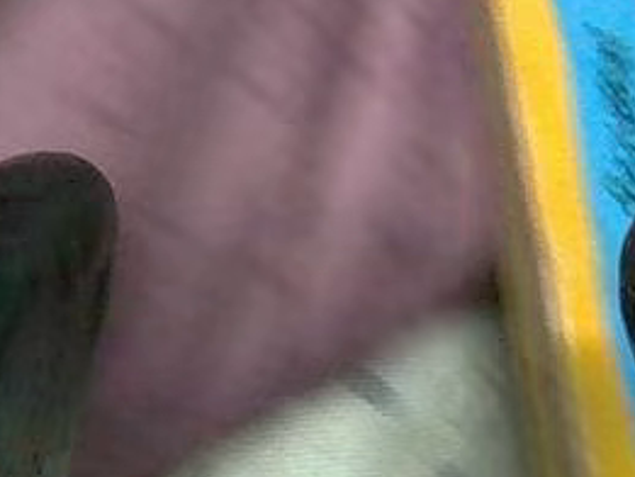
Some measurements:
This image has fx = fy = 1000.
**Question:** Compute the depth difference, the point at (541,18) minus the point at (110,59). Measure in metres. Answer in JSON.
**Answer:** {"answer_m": 0.04}

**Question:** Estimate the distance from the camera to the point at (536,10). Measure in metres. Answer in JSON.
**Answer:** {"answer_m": 0.15}

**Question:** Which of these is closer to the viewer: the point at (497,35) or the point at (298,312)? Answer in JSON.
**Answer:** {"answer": "point at (298,312)"}

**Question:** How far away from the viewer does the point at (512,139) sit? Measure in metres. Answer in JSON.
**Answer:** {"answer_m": 0.14}

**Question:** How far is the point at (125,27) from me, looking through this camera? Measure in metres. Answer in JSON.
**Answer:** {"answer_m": 0.11}

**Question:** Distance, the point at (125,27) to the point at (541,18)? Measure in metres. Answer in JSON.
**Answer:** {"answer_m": 0.07}

